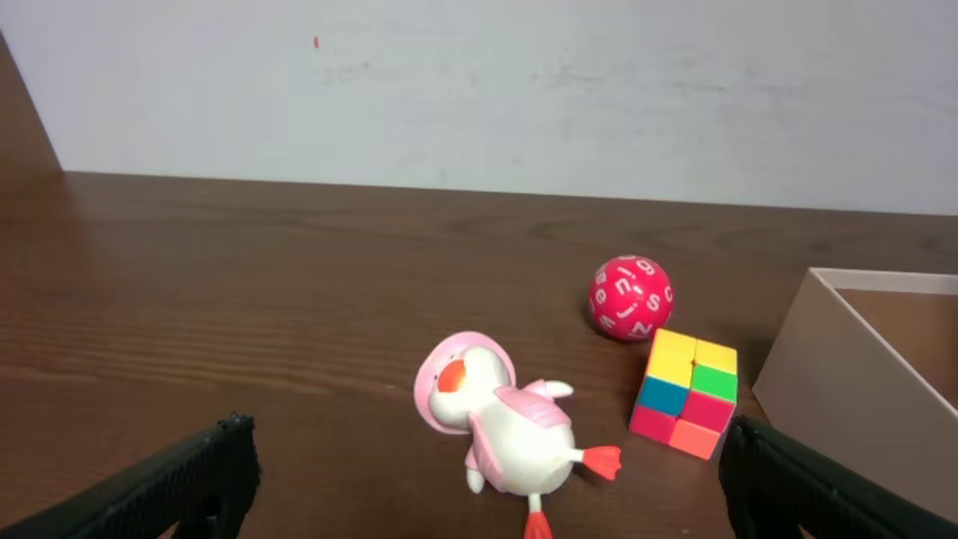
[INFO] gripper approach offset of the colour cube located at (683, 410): 0.14 metres
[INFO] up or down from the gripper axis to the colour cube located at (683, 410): down
